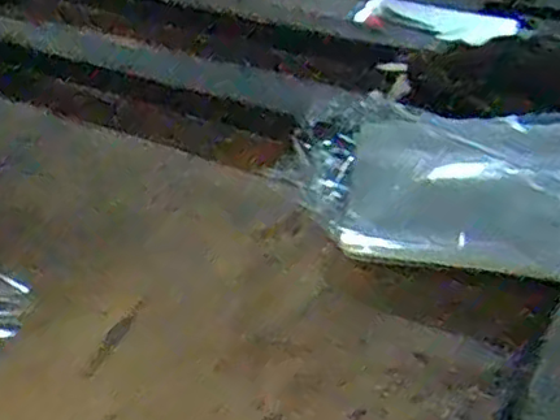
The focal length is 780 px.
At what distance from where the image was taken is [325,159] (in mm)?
725

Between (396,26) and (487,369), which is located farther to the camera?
(396,26)

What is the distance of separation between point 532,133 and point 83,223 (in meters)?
0.426

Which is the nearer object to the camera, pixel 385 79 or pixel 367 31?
pixel 385 79

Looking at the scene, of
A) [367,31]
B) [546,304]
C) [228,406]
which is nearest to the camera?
[228,406]

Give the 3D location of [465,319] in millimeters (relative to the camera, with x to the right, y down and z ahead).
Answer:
(154, 91, 666)

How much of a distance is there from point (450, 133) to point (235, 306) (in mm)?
243

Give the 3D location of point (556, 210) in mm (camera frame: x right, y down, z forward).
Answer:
(228, 0, 675)

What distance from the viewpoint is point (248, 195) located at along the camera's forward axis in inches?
30.95

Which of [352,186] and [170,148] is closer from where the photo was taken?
[352,186]

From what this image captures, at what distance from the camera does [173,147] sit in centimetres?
84.1

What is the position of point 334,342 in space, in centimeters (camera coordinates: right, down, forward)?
(4.3, 10.7, 63.0)

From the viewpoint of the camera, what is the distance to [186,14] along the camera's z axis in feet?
2.984

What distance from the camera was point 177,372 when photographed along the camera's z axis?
24.25 inches

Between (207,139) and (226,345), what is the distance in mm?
312

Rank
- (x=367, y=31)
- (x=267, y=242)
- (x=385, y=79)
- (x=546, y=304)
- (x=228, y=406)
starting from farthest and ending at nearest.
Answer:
1. (x=367, y=31)
2. (x=385, y=79)
3. (x=267, y=242)
4. (x=546, y=304)
5. (x=228, y=406)

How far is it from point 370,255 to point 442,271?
0.061 metres

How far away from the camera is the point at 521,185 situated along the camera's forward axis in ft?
2.181

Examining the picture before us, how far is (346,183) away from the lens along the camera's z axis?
2.394 ft

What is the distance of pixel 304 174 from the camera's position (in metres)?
0.749

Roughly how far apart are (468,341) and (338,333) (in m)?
0.100

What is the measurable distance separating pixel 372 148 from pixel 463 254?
140mm

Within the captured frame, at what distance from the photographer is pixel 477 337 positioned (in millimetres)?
641
